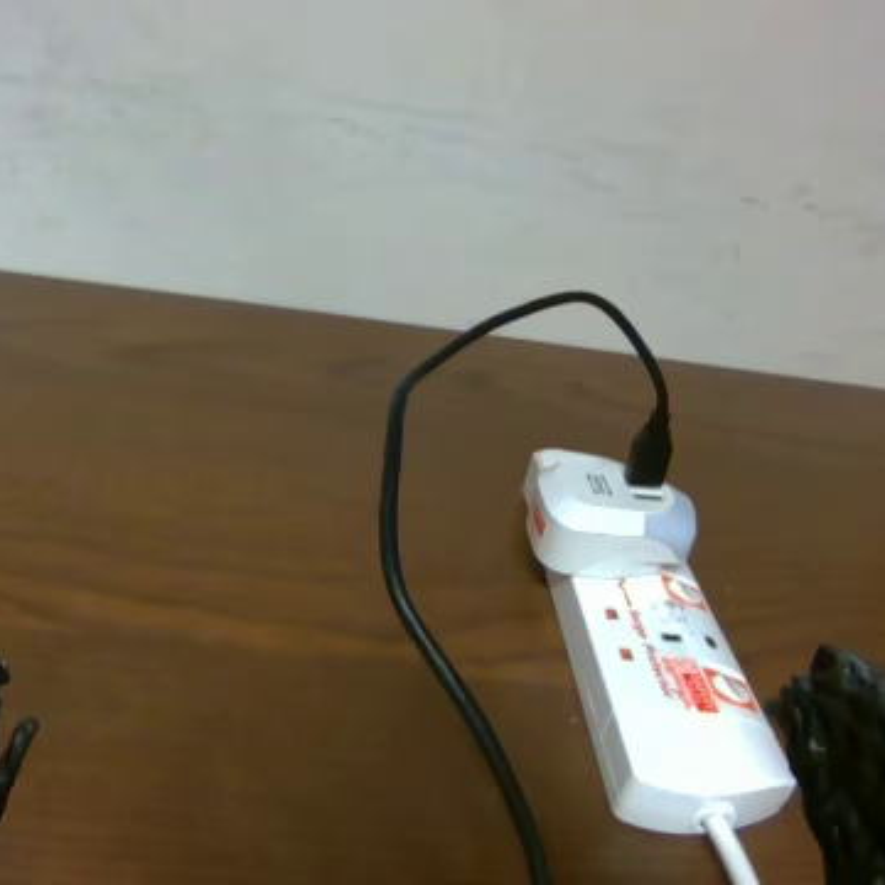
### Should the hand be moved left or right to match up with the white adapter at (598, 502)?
right

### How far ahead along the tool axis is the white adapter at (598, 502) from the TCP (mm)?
226

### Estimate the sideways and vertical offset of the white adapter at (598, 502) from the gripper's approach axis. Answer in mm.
right by 92 / down by 94

